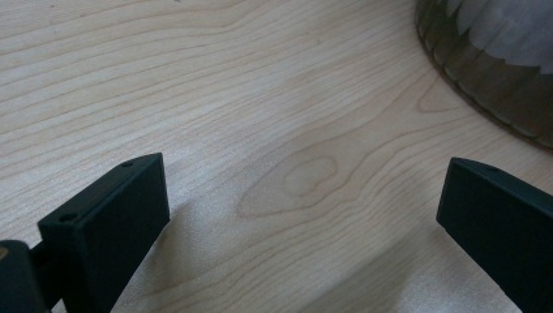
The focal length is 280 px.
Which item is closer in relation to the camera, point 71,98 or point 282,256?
point 282,256

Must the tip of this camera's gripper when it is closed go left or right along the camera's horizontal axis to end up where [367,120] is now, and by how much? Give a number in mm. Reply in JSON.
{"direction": "right", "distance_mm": 31}

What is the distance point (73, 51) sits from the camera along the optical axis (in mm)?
132

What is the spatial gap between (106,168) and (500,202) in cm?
12.5

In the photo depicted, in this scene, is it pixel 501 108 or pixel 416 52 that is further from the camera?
pixel 416 52

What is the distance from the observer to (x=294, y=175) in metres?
0.112

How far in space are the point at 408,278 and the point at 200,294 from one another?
0.070m

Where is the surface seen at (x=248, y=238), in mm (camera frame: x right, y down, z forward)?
(-10, 28, 99)

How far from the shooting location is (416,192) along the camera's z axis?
113 millimetres

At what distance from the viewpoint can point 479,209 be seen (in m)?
0.076

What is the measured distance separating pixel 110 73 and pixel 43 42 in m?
0.039

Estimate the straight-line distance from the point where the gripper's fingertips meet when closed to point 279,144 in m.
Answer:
0.016

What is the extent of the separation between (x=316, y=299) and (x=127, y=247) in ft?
0.194

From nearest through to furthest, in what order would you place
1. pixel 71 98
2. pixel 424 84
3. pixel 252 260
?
pixel 252 260 < pixel 71 98 < pixel 424 84

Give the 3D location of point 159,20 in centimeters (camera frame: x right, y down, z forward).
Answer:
(-6.1, -7.2, 14.7)

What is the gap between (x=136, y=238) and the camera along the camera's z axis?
0.070 meters

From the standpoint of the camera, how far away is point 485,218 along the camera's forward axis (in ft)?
0.242

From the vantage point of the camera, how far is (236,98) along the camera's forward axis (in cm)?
12.7

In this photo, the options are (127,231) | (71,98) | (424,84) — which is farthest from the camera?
(424,84)

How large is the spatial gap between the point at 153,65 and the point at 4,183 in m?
0.072

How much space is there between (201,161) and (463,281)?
10.4 centimetres

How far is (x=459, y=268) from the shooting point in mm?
100

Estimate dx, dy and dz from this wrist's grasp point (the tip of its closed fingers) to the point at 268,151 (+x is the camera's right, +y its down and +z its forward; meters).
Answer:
(-0.013, -0.009, 0.002)

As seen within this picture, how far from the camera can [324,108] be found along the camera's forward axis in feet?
0.423

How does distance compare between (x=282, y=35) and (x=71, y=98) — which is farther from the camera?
(x=282, y=35)

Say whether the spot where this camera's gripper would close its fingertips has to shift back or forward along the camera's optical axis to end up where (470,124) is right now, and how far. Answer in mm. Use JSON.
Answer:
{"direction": "forward", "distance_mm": 19}

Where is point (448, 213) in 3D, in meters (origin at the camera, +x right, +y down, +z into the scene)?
(0.053, 0.017, 0.087)
